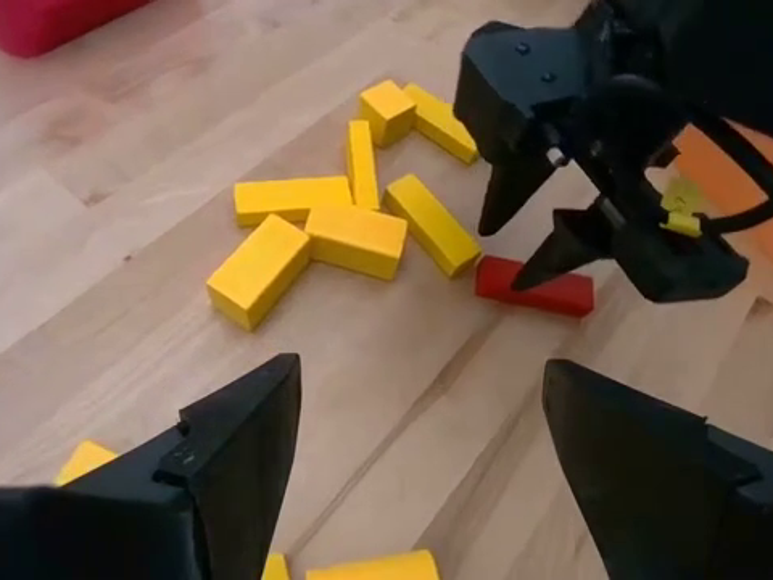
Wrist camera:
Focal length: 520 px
For my lab report, what is the width of the yellow block at (x=248, y=282)? Answer: 35 mm
How long is the yellow block at (x=248, y=282) please? Answer: 65 mm
what depth is the red block at (x=564, y=297) at Answer: 337 mm
How far does the yellow block at (x=248, y=282) lie from the point of view of this shot? Answer: 295 mm
